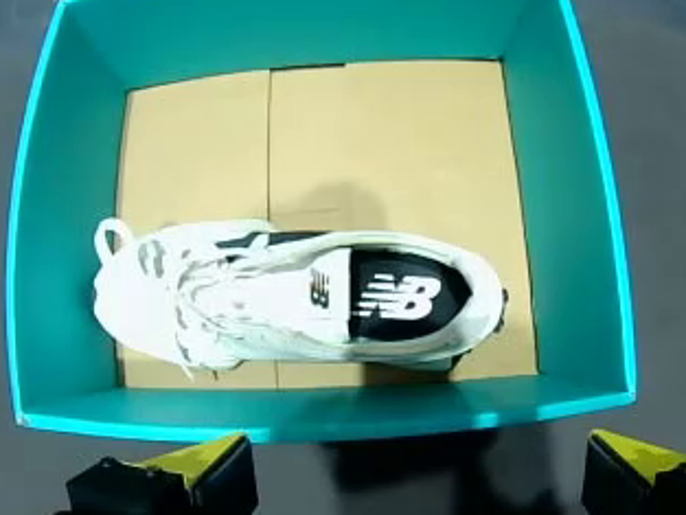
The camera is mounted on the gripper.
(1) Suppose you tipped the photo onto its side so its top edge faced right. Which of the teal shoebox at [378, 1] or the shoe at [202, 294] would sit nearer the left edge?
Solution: The shoe.
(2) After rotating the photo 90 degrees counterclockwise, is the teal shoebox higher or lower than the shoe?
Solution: Higher.
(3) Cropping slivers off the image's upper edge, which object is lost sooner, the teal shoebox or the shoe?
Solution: The teal shoebox.
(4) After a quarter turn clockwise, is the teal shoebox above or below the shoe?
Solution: Below.
